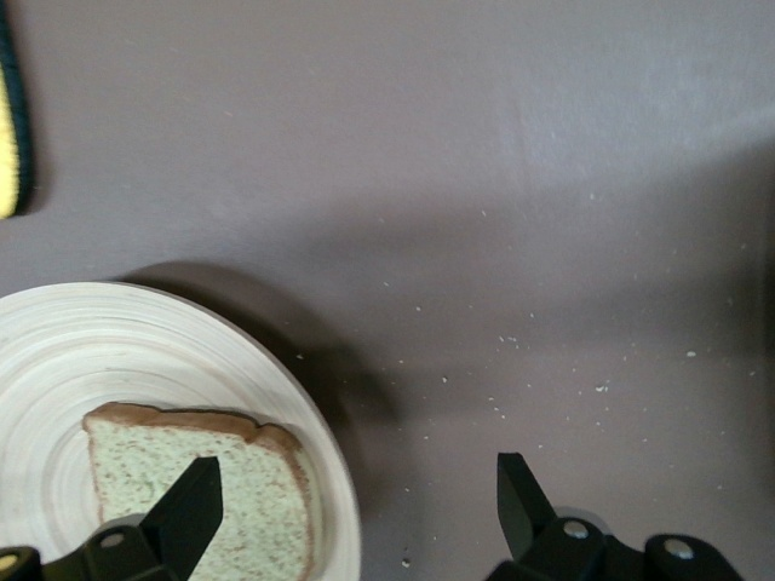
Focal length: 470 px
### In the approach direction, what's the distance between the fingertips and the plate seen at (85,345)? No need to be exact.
11 centimetres

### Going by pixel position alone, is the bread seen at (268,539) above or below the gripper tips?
Below

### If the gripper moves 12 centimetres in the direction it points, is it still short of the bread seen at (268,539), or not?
Nope

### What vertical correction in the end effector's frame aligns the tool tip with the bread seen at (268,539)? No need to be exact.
9 centimetres down

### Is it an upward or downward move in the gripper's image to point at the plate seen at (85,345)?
Up

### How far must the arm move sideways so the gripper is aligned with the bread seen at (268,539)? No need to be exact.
6 centimetres left

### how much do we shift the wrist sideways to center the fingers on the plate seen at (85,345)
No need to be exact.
17 centimetres left

